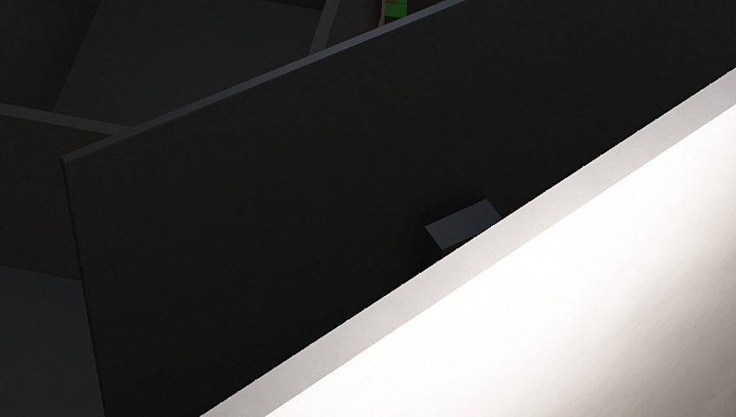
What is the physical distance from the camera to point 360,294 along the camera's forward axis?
4.441 ft

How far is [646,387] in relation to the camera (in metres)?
1.238

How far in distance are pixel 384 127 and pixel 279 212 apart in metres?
0.092

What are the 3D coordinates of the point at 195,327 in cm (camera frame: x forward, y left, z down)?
(126.7, 12.3, 8.4)

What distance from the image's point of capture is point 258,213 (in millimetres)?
1207

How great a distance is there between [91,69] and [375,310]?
936 millimetres

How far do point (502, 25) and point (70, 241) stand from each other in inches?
21.60

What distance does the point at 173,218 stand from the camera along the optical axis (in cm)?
116.1

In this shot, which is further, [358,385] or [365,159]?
[365,159]

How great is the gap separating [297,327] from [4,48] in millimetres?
433

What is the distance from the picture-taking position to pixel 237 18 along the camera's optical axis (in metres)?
1.844

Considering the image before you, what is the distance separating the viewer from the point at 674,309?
1175 millimetres

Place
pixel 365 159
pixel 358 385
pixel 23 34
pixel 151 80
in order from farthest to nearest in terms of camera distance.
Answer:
pixel 151 80, pixel 23 34, pixel 365 159, pixel 358 385

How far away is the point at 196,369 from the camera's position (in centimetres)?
130.8

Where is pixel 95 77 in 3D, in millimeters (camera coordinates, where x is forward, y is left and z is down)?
(1788, 274, -132)

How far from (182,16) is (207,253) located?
26.79 inches

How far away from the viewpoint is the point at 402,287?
36.75 inches

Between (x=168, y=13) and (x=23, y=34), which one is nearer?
(x=23, y=34)

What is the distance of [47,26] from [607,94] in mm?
610

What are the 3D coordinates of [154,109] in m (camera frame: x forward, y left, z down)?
(1.763, 0.212, -0.098)

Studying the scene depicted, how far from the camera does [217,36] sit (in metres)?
1.827

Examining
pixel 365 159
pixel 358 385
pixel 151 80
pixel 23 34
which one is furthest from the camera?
pixel 151 80
